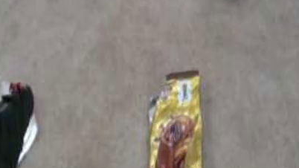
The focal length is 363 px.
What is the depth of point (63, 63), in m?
0.59
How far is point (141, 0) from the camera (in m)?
0.70
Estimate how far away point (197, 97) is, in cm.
50.3
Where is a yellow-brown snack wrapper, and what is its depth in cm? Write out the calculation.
Location: (176, 148)
Edge pixels: (149, 153), (202, 151)
Span in the image = sqrt((202 - 149)**2 + (153 - 151)**2) = 53 px
Real span ~ 6.8 cm
Depth = focal length * real span / span in the image = 363 * 6.8 / 53 = 46.6 cm
